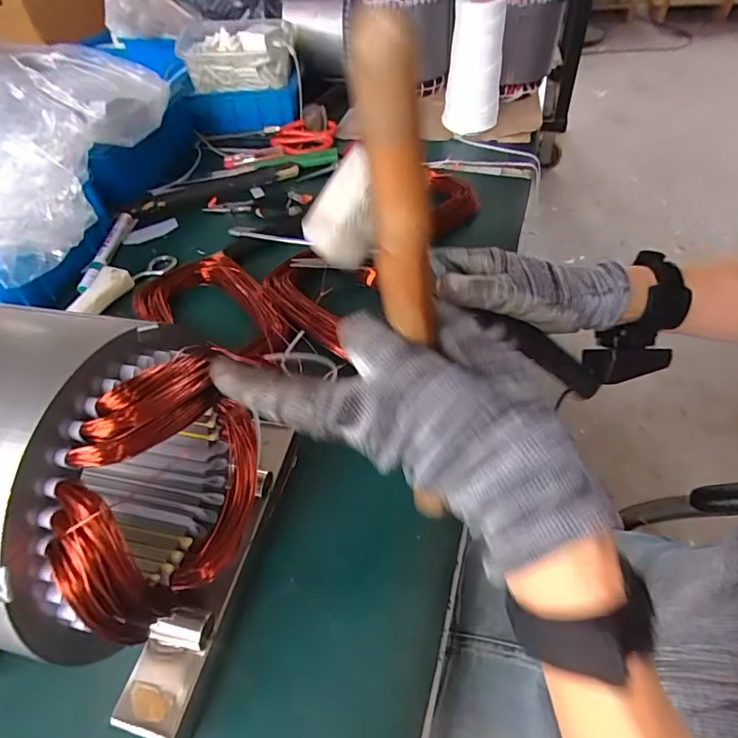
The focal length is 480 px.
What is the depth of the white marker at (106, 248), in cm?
56.5
